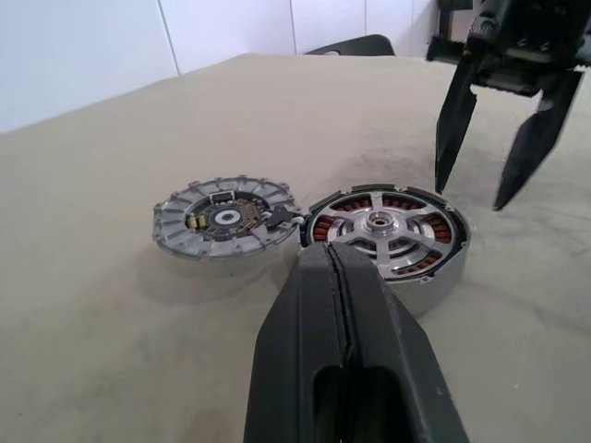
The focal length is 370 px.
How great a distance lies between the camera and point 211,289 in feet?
0.72

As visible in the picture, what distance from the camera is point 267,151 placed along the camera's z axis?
0.38 metres

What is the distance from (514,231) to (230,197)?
0.19m

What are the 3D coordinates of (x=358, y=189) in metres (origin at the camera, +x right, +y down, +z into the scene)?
(0.041, -0.022, 0.231)

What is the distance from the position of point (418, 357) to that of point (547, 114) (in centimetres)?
18.4

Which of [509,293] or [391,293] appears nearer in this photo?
[391,293]

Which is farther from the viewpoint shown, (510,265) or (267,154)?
(267,154)

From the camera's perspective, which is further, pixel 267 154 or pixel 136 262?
pixel 267 154

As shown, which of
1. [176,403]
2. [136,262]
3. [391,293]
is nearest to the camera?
[391,293]

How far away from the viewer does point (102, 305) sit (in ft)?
0.71

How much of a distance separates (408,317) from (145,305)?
0.19 metres

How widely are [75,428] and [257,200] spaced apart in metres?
0.15

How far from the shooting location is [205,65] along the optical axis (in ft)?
2.58

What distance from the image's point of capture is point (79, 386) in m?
0.17

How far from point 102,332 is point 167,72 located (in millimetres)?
664

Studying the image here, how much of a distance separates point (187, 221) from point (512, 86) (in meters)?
0.21

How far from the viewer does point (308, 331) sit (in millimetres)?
63

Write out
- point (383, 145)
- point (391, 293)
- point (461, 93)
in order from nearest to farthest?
1. point (391, 293)
2. point (461, 93)
3. point (383, 145)

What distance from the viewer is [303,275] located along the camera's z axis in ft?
0.25

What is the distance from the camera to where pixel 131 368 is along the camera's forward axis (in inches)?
6.97

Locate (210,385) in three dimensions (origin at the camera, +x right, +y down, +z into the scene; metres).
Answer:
(-0.039, 0.076, 0.166)

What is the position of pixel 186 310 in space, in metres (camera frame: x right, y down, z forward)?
(-0.062, 0.051, 0.207)

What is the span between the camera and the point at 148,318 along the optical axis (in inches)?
8.04
